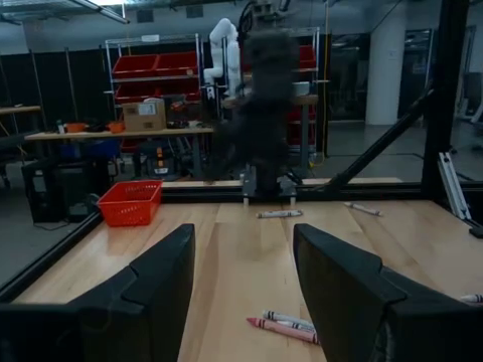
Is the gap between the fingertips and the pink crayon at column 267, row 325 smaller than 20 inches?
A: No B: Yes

B

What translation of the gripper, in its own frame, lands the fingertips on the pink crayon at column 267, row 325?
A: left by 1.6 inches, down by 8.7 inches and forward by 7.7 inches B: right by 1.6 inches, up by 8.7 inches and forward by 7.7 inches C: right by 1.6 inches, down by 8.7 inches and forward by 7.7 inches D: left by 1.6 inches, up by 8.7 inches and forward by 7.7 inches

C

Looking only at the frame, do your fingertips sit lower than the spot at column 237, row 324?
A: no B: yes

A

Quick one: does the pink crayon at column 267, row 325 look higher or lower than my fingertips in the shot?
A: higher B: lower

B

